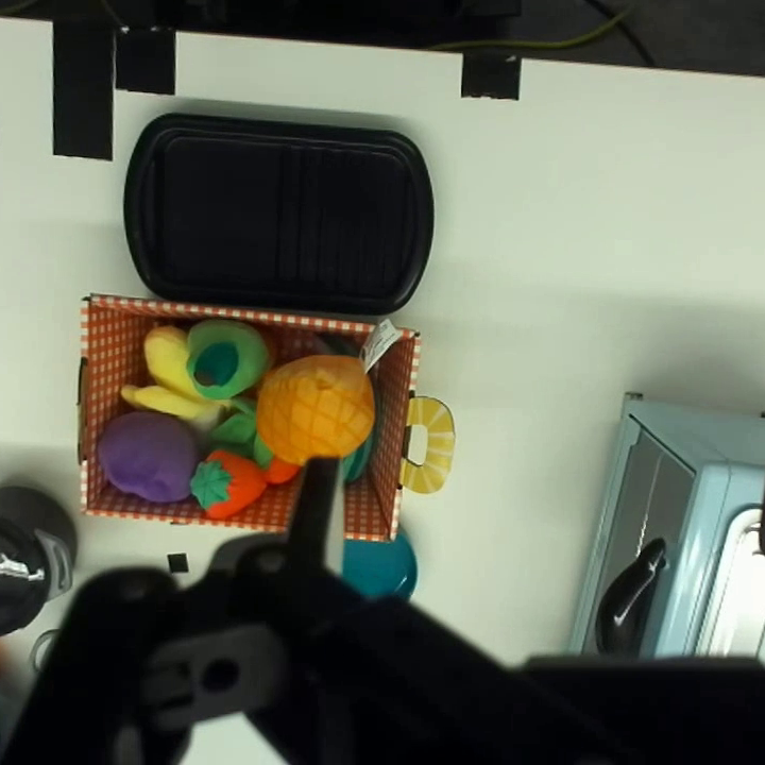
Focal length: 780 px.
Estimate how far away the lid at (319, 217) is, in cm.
65.8
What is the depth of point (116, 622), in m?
0.10
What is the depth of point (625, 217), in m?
0.70
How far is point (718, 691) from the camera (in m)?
0.09
